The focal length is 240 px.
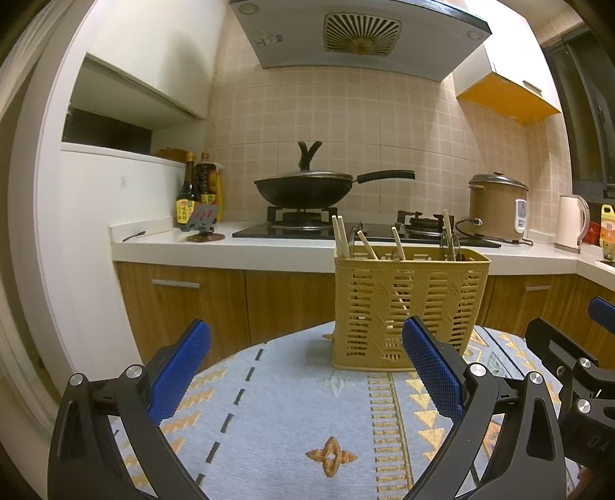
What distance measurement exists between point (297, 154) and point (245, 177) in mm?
252

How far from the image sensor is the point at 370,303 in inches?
9.72

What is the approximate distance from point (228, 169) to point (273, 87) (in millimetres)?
445

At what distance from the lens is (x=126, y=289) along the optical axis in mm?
516

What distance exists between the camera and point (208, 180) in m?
0.85

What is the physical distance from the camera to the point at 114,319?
482mm

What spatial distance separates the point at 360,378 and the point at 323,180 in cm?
50.1

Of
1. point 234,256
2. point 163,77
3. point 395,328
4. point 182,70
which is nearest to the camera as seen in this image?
point 395,328

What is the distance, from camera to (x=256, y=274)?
0.48 m

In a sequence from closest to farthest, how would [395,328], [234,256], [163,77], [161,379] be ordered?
[161,379] < [395,328] < [234,256] < [163,77]

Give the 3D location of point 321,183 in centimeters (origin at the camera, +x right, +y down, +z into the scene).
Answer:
(3.8, -17.9, 62.9)

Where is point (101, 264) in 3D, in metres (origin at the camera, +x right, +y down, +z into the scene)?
(-0.529, 0.033, 0.446)

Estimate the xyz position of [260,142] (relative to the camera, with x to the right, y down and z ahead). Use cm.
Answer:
(-21.0, -47.9, 98.3)

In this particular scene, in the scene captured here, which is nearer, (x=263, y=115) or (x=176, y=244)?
(x=176, y=244)

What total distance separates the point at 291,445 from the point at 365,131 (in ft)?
3.55

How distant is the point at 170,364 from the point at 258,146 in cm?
106.0

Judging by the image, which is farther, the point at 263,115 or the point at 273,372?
the point at 263,115

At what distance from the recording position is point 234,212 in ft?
3.43

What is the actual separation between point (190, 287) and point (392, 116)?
3.423 ft

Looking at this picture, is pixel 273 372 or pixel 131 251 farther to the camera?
pixel 131 251

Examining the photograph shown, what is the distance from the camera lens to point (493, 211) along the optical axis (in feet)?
2.21

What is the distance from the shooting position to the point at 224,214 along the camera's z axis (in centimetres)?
105.0

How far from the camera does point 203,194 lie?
0.83 m
